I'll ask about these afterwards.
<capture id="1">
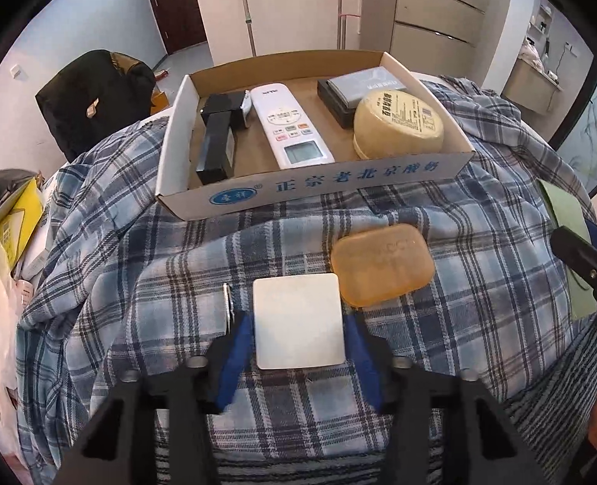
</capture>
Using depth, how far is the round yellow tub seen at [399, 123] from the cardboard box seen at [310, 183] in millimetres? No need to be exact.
78
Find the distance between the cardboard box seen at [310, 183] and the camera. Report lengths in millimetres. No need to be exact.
153
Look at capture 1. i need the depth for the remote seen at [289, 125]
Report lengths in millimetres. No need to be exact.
182
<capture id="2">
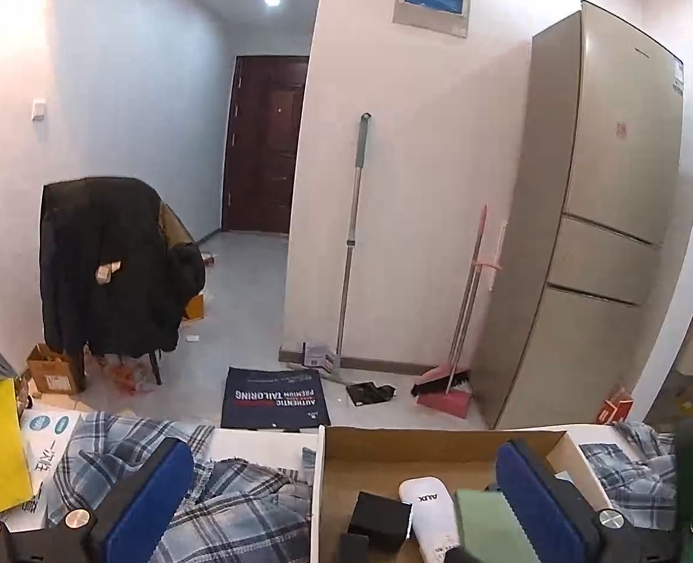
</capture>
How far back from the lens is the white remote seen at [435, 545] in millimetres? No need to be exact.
198
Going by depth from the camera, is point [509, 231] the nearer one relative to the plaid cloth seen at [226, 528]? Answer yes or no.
no
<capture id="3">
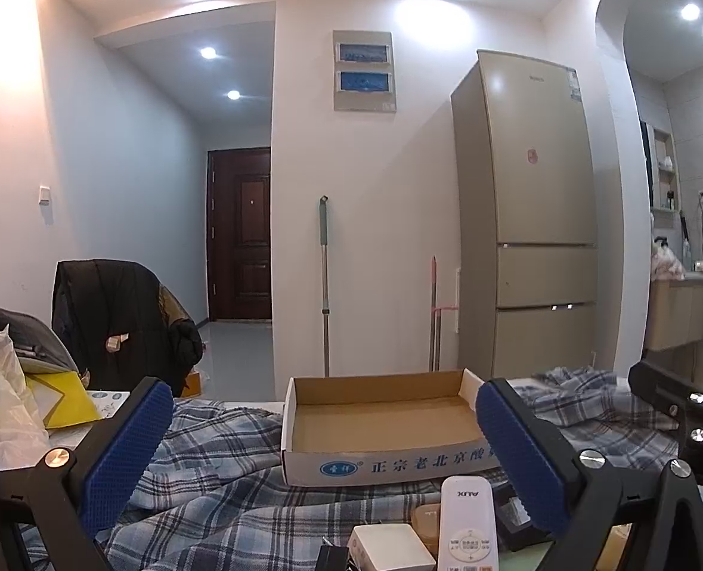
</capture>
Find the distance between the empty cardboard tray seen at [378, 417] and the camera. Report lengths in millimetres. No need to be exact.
433
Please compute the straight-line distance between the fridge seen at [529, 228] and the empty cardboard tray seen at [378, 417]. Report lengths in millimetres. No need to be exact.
1174
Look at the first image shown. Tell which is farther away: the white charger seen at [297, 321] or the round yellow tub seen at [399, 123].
round yellow tub
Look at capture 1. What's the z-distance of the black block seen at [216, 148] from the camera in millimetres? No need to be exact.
152
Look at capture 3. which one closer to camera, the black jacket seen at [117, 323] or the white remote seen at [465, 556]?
white remote
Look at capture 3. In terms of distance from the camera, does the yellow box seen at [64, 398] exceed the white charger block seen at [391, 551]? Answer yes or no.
yes
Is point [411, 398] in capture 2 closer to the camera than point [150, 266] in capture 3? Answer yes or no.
yes
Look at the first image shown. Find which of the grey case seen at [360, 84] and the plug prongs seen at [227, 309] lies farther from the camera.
grey case
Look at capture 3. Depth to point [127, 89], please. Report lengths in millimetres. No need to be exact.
2156
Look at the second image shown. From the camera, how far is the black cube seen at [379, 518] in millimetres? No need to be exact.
205
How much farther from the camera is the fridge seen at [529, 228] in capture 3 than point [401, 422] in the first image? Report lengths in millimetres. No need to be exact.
1273
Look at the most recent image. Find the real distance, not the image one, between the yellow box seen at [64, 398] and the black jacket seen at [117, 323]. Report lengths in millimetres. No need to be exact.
1061
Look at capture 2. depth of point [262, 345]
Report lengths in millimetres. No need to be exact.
1882
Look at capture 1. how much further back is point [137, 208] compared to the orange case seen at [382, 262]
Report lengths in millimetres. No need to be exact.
37
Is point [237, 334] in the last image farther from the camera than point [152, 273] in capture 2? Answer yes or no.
yes
